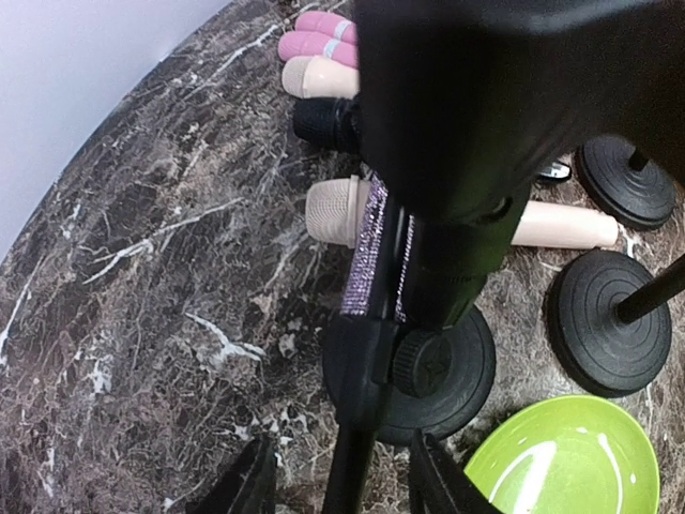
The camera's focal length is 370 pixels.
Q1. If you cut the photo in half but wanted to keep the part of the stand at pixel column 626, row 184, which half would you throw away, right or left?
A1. left

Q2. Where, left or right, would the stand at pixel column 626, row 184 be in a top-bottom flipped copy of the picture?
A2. right

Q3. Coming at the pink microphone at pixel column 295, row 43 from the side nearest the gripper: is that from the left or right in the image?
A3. right

